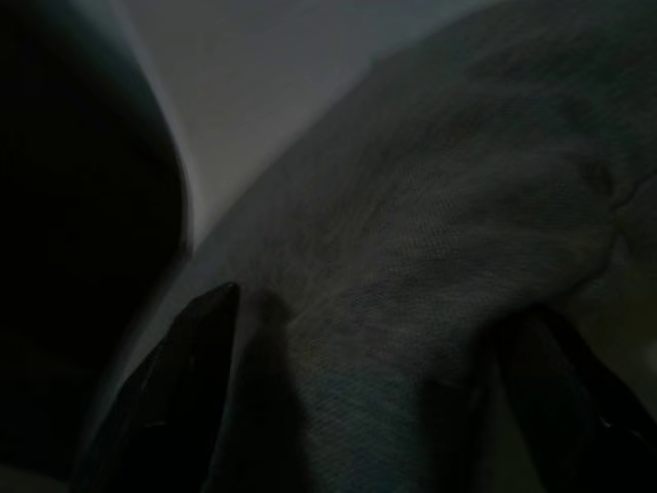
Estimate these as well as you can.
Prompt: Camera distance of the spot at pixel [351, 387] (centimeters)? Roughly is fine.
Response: 8 centimeters

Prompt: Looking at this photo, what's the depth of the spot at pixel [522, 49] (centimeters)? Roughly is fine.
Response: 12 centimeters

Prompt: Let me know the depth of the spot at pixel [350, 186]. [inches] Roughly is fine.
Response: 5 inches

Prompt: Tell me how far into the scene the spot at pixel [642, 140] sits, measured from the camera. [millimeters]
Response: 104 millimeters

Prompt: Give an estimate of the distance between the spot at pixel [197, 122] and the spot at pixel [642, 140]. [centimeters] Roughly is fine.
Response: 34 centimeters

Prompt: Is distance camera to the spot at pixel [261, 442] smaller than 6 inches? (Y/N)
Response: Y

